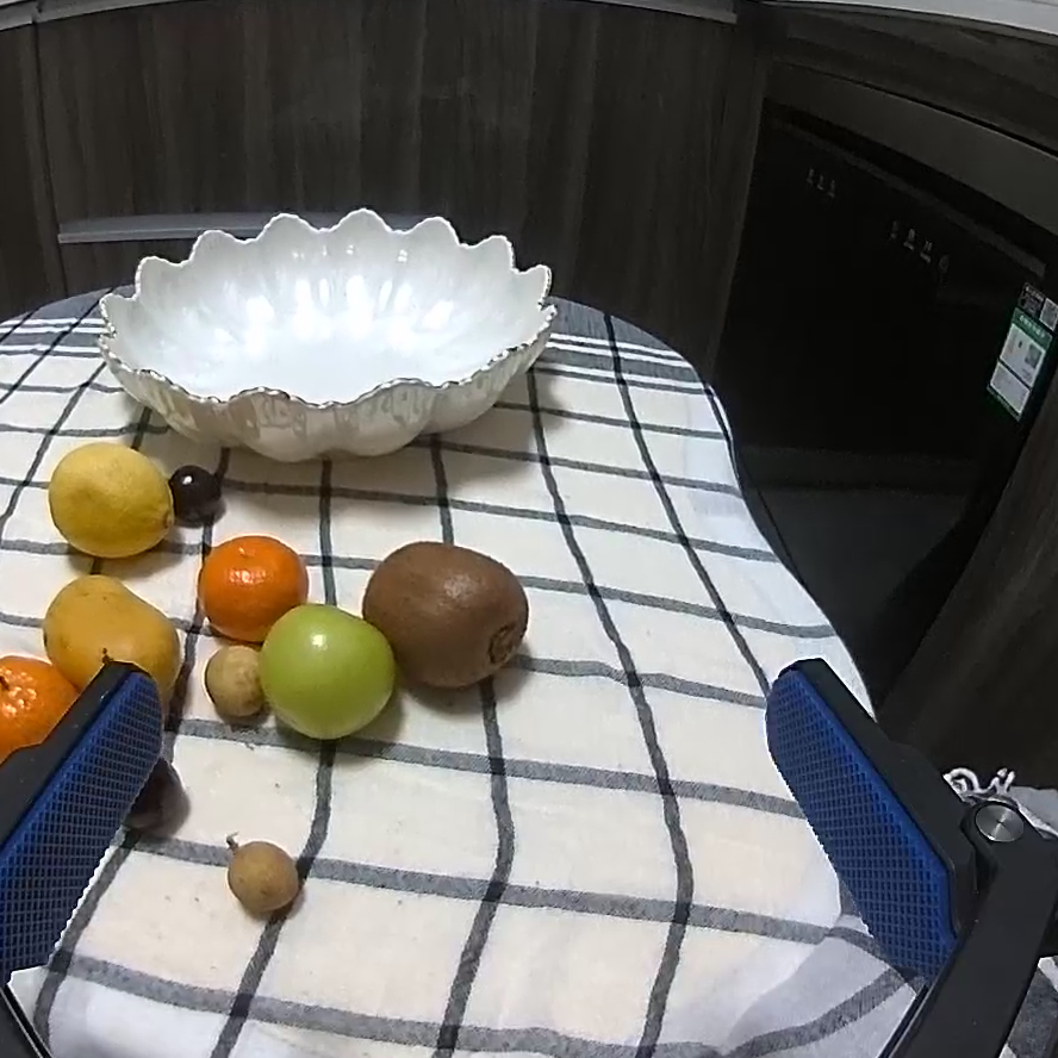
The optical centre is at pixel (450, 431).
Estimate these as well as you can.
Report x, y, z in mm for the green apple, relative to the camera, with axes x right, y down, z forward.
(-46, 73, 237)

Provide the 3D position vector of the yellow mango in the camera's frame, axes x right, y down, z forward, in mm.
(-129, 67, 242)

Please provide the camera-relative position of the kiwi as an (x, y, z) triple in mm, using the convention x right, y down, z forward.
(-6, 57, 258)

